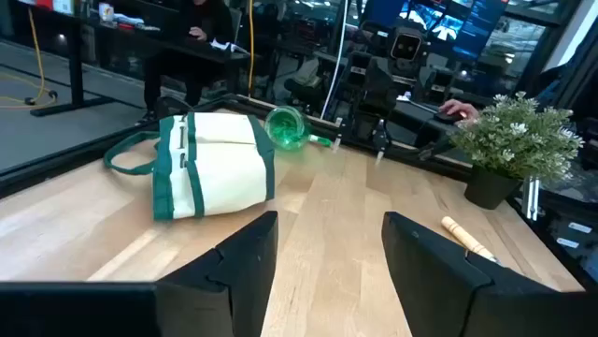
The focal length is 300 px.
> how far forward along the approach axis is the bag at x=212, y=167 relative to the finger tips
23.7 centimetres
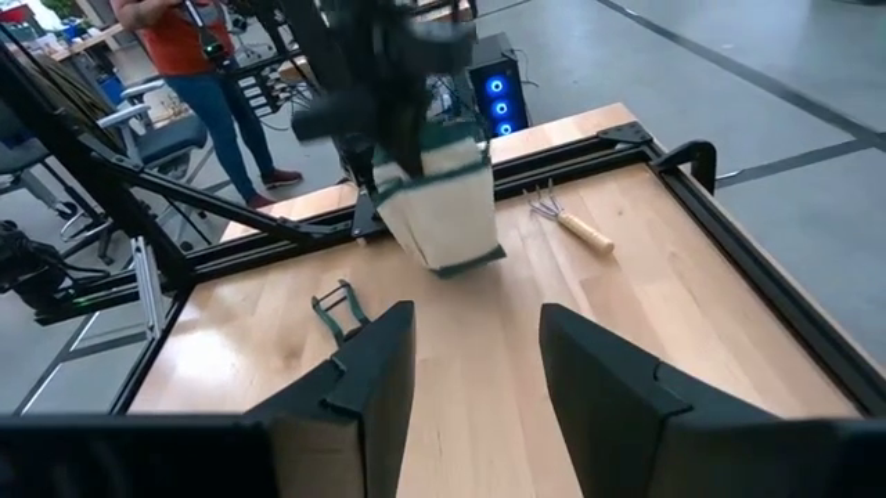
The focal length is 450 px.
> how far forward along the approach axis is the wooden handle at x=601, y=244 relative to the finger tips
37.8 centimetres
